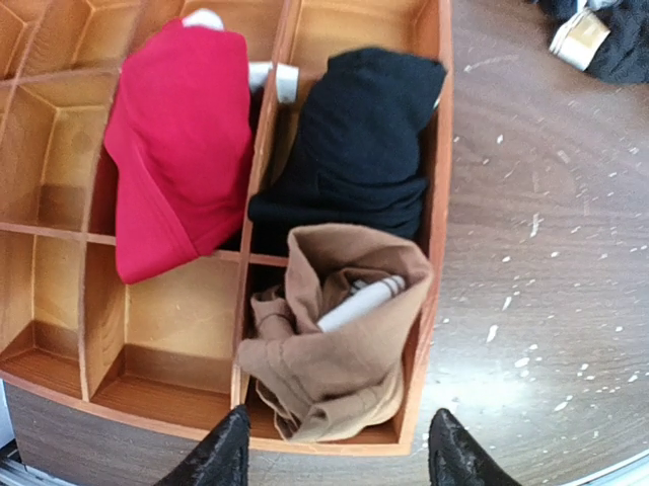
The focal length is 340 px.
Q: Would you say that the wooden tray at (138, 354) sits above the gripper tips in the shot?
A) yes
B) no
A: A
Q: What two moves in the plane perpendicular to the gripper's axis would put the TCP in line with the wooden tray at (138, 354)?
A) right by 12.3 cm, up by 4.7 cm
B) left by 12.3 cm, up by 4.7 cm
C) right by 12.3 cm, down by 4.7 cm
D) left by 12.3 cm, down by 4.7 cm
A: D
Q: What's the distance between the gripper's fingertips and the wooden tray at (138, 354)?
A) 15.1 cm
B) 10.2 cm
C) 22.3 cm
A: A
